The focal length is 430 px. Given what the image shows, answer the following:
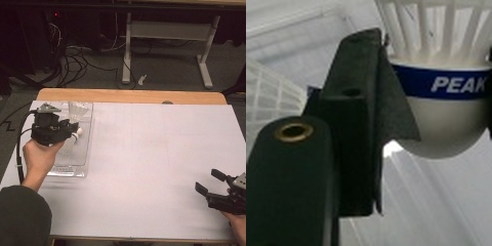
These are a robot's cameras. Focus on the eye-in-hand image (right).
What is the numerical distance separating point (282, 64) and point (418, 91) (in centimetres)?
18.8

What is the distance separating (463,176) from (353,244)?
70 millimetres

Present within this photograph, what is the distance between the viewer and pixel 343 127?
8.3 cm

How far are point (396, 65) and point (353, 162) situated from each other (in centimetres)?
2.6

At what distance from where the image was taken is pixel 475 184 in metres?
0.23

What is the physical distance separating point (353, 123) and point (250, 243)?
3.2 centimetres

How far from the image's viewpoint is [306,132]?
0.256 feet

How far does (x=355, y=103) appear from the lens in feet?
0.27

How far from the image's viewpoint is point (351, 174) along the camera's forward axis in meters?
0.09

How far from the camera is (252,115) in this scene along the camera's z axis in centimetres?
20.8

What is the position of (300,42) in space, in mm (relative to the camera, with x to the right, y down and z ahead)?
(-43, -52, 278)

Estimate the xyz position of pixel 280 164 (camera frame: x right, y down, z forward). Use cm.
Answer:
(-1.4, 0.6, 7.1)

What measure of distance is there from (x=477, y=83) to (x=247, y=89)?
136mm

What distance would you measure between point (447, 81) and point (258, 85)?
13.5 cm

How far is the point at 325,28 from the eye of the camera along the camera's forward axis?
0.931ft

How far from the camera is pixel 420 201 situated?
0.23 metres

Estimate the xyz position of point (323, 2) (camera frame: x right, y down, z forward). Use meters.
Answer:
(-0.030, -0.083, 0.294)

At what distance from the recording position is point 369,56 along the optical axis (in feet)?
0.32
